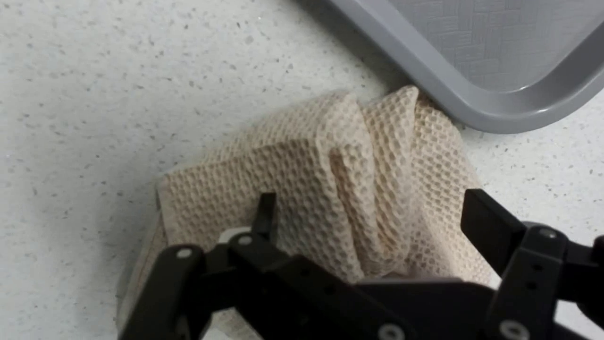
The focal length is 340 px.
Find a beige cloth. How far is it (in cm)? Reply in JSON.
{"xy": [368, 173], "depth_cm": 15.7}
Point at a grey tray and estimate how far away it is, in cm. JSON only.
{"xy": [502, 57], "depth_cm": 19.1}
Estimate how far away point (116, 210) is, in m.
0.22
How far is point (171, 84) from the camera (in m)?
0.19
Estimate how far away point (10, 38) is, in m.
0.17
